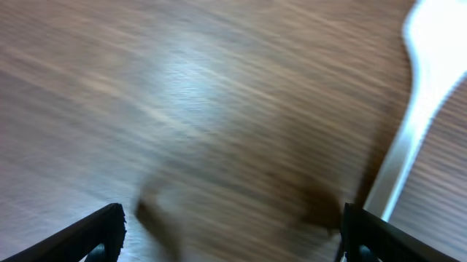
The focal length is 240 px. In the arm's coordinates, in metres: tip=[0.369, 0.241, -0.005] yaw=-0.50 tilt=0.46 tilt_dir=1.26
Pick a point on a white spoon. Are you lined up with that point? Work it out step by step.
White spoon: at (435, 26)
Going straight down, the gripper lands at: (233, 208)
Gap right in the picture ≈ 0.080 m
Gap up in the picture ≈ 0.077 m
Picture right, in the arm's axes = (cos(yaw), sin(yaw)) = (cos(-0.50), sin(-0.50)) = (0.878, -0.479)
Picture up, in the arm's axes = (-sin(yaw), cos(yaw)) = (0.479, 0.878)
Move = gap right · picture right + gap up · picture up = 0.080 · (0.878, -0.479) + 0.077 · (0.479, 0.878) = (0.107, 0.029) m
New position = tip + move = (0.369, 0.241) + (0.107, 0.029) = (0.476, 0.270) m
Distance to move = √(0.107² + 0.029²) = 0.111 m
Lined up (within 0.02 m)? 0.111 ≥ 0.02, so no
